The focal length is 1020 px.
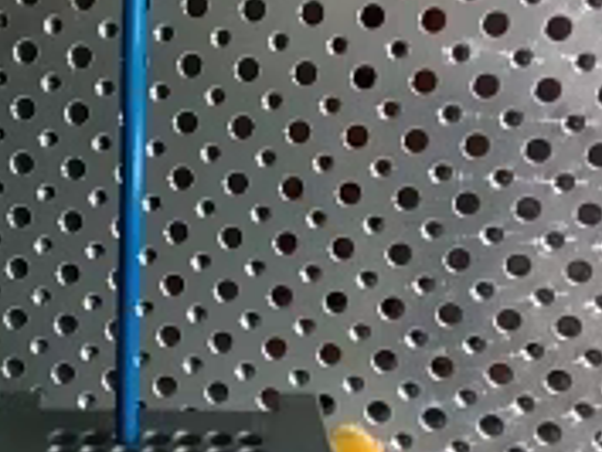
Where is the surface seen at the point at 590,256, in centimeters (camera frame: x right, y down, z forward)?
(9.9, 1.1, 37.5)

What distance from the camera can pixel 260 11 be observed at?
1.205 feet

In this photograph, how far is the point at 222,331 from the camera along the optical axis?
0.382 metres

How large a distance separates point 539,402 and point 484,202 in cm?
7.6

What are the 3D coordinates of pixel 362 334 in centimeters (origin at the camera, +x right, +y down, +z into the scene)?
(2.3, 4.0, 38.6)

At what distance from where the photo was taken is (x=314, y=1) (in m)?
0.363

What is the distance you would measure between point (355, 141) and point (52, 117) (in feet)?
0.360

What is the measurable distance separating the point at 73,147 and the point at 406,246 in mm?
126

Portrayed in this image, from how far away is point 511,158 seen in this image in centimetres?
37.0

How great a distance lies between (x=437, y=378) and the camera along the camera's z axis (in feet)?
1.261

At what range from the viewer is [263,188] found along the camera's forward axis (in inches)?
14.66

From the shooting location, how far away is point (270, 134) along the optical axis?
0.369 metres

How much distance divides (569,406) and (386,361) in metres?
0.066

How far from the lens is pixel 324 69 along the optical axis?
0.365m

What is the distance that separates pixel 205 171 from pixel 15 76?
7.8 cm

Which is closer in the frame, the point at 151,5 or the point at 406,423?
the point at 151,5

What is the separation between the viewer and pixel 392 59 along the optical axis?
0.365 metres

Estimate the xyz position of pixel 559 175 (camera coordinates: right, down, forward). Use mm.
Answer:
(87, -17, 371)

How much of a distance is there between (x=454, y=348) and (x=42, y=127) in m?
0.170
